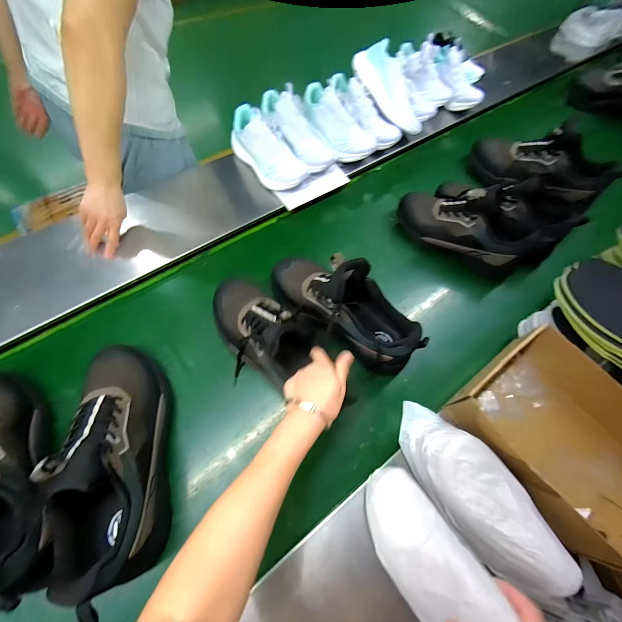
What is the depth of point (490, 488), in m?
0.360
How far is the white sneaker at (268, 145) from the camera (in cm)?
69.5
